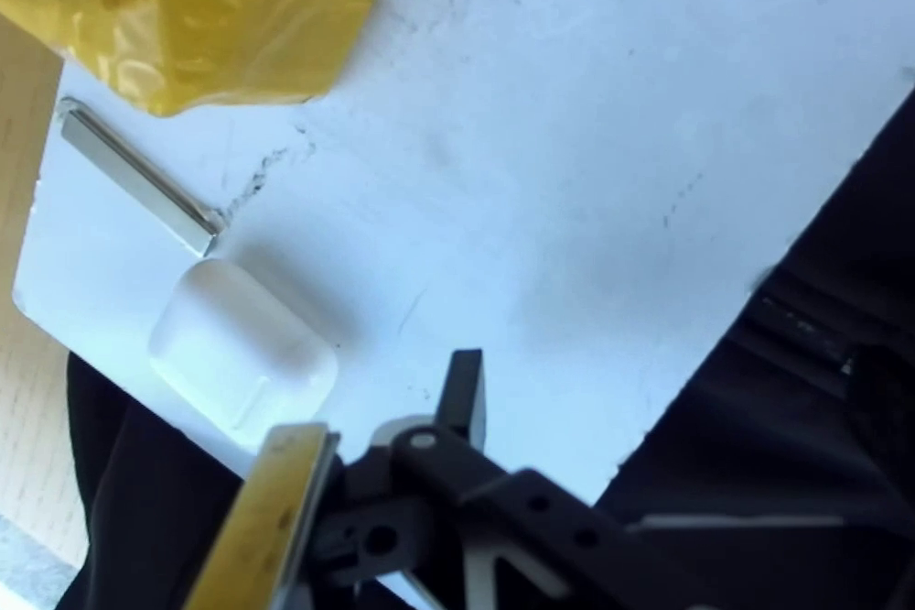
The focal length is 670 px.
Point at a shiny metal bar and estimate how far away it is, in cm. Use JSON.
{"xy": [137, 179], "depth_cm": 19.9}
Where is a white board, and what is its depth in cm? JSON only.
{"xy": [532, 202], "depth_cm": 17.1}
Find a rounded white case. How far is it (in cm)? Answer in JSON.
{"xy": [239, 349], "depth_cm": 18.5}
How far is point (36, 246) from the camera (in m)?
0.218
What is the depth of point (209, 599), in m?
0.080
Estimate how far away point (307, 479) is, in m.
0.101
